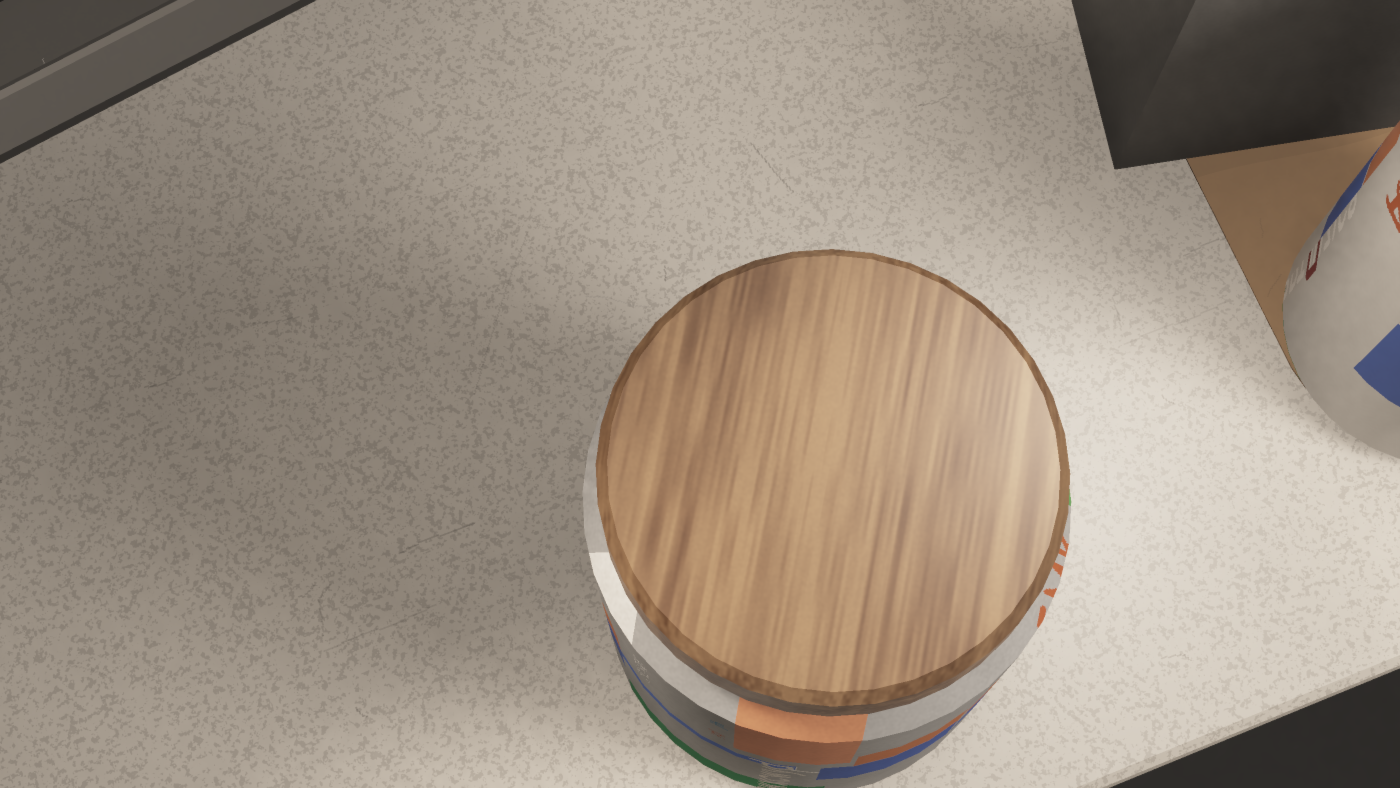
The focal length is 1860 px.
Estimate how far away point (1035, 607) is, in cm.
31.6
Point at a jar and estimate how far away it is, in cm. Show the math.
Pixel: (824, 515)
Endpoints: (584, 518), (1069, 518)
Size in the image = 1069 − 584 = 485 px
True size ≈ 8.3 cm
Depth = focal length × true size ÷ size in the image = 1860 × 8.3 ÷ 485 = 31.8 cm
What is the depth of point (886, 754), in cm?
34.1
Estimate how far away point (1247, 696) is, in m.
0.402
